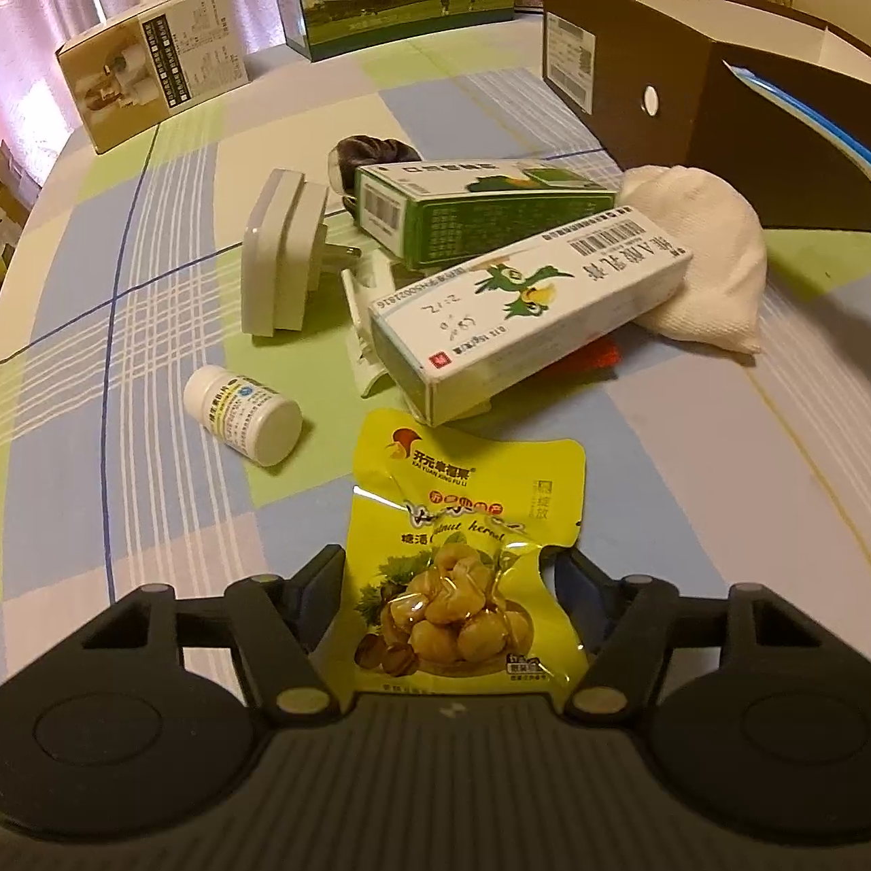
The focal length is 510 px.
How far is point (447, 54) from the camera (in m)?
0.419
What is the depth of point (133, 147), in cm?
37.0
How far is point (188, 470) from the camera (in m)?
0.195
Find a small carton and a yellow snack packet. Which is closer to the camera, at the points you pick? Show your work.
Small carton: pixel (472, 330), depth: about 15.4 cm
Yellow snack packet: pixel (449, 606), depth: about 13.3 cm
Depths: 13.3 < 15.4
Closer to the camera: yellow snack packet
